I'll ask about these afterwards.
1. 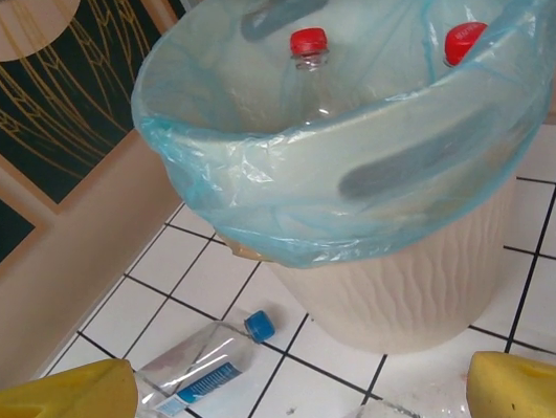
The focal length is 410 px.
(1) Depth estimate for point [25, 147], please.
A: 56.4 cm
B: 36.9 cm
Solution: A
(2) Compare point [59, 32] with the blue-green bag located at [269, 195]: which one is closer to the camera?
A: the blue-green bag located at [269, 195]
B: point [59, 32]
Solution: A
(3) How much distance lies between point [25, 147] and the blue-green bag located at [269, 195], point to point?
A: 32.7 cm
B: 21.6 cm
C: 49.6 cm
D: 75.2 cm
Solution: C
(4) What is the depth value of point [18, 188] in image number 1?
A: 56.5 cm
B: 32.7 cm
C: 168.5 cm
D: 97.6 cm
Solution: A
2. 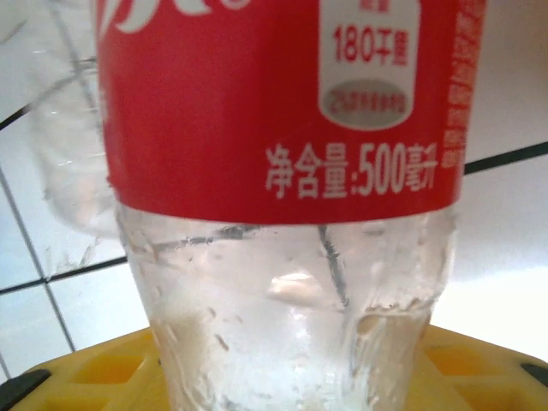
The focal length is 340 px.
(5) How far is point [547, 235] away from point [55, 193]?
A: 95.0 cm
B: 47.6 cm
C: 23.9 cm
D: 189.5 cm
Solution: C
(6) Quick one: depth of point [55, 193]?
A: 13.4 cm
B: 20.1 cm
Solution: B
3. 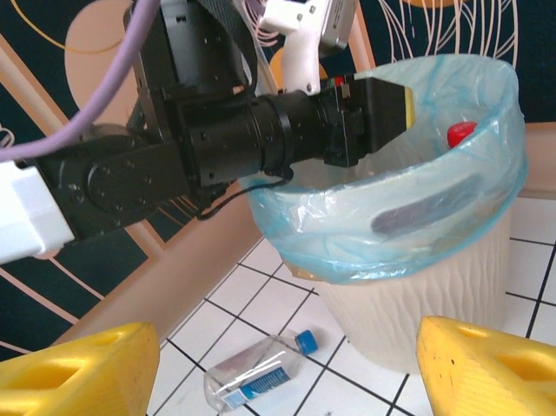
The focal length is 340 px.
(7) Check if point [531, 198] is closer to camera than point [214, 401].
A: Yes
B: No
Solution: B
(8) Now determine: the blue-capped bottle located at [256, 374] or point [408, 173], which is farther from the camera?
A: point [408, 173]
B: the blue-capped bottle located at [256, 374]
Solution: B
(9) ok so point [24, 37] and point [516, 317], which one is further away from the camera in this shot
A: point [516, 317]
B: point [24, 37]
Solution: B
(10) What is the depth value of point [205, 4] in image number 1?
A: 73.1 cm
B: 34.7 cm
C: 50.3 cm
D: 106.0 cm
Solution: B
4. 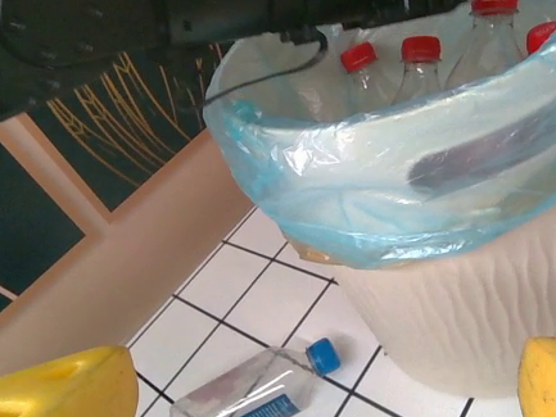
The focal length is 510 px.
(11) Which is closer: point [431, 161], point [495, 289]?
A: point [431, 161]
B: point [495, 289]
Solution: A
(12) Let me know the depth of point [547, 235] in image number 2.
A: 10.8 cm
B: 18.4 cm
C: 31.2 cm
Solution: A
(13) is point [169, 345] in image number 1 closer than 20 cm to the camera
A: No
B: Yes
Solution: A
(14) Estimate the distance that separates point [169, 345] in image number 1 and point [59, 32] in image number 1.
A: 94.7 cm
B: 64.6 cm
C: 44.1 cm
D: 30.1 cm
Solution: C
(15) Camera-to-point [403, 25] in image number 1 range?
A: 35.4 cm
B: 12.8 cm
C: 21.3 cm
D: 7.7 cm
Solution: A
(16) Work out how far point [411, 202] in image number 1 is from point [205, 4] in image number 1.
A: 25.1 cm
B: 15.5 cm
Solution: A
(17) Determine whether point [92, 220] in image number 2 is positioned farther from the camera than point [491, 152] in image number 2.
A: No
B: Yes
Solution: B
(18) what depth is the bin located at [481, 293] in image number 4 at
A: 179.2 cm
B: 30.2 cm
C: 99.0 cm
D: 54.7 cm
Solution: B
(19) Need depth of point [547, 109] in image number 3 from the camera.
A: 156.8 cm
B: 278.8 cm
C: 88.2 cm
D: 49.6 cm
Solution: D
